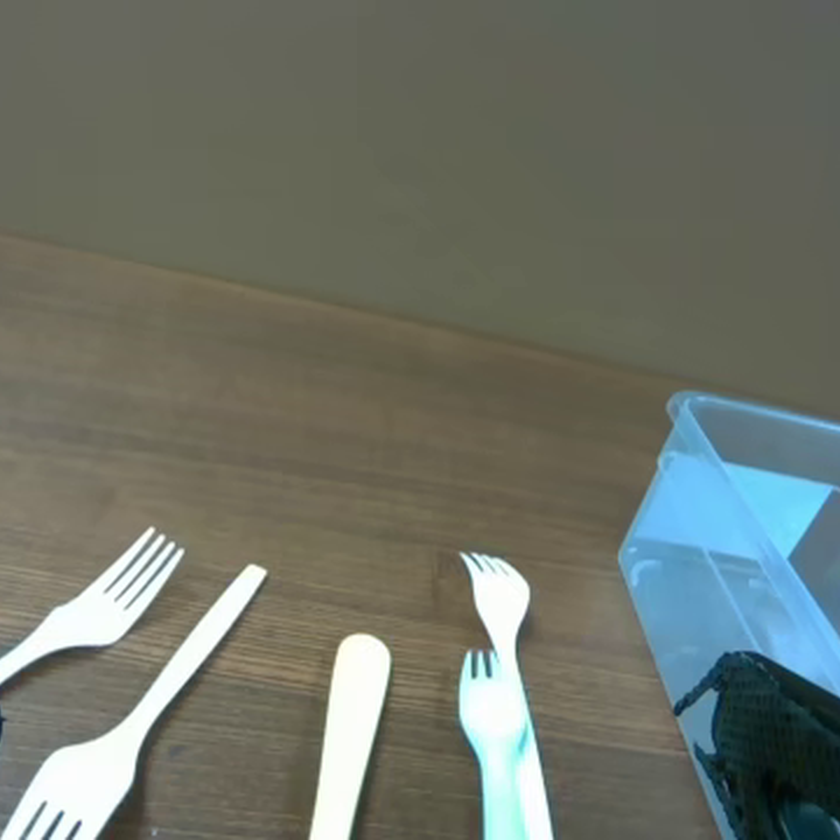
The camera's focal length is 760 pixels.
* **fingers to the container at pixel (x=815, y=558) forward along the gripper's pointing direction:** 10.6 inches
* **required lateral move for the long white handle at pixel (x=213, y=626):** left
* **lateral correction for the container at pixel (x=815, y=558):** right
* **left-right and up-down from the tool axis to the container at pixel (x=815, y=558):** right by 9.9 inches; down by 7.0 inches
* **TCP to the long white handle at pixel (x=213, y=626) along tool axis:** 6.8 inches
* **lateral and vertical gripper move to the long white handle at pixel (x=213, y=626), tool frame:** left by 2.3 inches; down by 5.5 inches
